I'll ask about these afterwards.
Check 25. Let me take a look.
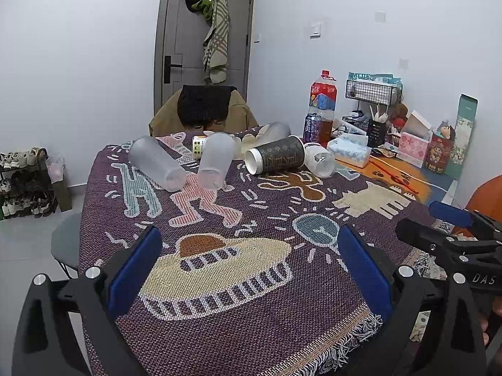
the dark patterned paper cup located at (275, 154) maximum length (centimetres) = 15.2
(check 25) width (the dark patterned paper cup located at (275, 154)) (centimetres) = 7.6
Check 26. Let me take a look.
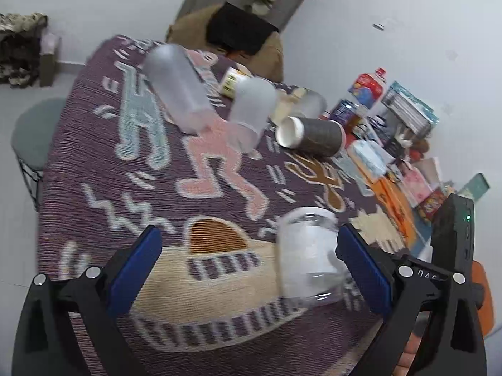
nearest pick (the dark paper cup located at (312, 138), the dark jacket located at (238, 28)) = dark paper cup
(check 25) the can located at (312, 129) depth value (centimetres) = 81.9
